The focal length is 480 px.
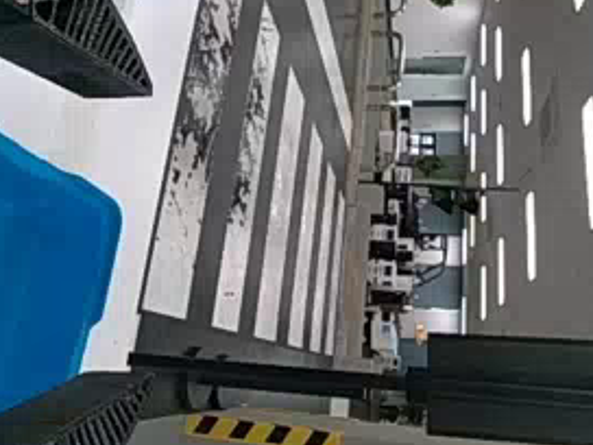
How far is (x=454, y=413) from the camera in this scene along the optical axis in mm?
1510

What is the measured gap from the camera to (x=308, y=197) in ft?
15.36

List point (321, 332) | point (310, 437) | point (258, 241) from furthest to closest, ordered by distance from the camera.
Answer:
point (321, 332) → point (258, 241) → point (310, 437)

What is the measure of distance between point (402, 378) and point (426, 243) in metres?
6.18

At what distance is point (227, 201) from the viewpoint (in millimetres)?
2845

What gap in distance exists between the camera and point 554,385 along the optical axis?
1.43m

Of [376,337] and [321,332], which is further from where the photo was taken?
[376,337]

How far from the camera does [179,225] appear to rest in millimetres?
2302

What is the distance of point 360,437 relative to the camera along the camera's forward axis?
7.059 ft

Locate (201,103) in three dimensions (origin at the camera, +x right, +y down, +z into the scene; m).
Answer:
(-0.484, -0.611, 2.479)

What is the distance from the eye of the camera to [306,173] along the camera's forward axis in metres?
4.59

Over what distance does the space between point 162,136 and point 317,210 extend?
14.285ft

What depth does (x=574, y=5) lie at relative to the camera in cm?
461.6

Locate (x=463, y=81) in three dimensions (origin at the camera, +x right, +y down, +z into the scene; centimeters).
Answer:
(259.2, -218.5, 722.8)

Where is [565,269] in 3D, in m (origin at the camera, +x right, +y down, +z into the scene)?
(2.531, 0.441, 4.278)

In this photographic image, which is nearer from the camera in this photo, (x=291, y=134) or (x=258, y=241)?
(x=258, y=241)

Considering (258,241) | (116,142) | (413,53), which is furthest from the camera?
(413,53)

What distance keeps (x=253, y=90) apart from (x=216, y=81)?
0.57m

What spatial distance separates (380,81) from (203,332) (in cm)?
602.5

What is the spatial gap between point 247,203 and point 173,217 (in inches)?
37.63

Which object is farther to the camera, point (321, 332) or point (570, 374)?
point (321, 332)

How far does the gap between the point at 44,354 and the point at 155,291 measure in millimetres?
1728

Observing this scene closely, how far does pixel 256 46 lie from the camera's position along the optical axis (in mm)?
3213
